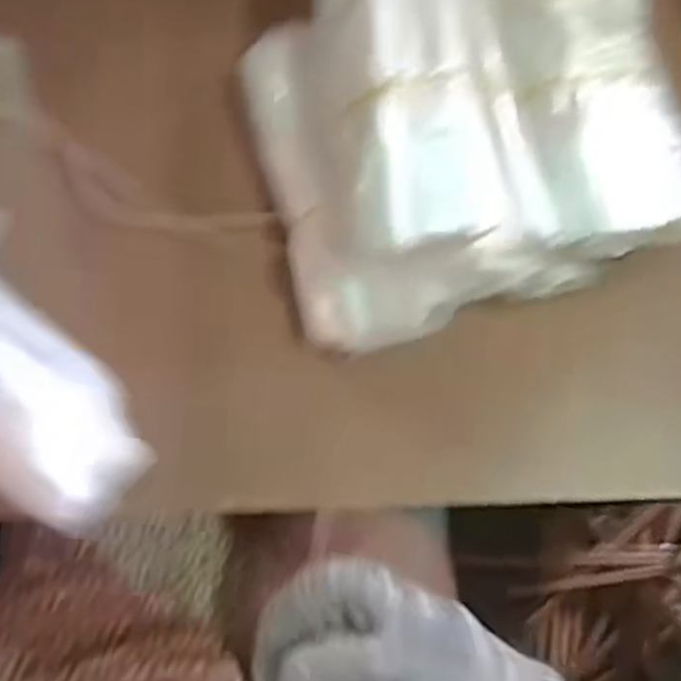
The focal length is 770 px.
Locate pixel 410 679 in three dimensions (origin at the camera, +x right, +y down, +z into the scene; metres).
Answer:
(0.019, 0.098, 0.234)

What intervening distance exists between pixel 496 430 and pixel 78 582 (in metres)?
0.299

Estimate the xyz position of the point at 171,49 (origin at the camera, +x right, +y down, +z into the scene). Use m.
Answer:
(-0.122, -0.209, 0.533)

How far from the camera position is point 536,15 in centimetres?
47.0

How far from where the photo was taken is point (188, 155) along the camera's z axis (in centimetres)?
50.6

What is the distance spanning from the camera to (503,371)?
517 mm

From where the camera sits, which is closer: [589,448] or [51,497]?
[51,497]

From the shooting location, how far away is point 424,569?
1.753 feet

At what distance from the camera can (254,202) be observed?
0.493 m

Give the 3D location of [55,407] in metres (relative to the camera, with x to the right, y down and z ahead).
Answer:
(-0.098, 0.023, 0.257)

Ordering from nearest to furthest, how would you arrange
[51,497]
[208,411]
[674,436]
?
[51,497], [208,411], [674,436]

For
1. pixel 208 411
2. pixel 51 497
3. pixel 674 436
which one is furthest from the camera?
pixel 674 436

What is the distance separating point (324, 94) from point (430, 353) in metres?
0.179

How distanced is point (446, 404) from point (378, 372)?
0.162 feet

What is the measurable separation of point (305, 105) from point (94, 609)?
36.1 centimetres

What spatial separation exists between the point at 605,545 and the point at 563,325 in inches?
20.64

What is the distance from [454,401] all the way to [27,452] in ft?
1.030

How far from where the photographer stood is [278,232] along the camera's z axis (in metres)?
0.489

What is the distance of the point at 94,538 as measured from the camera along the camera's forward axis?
532mm

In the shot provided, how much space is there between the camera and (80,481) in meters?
0.266

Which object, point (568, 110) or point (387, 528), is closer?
point (568, 110)

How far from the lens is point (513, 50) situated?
47.3cm
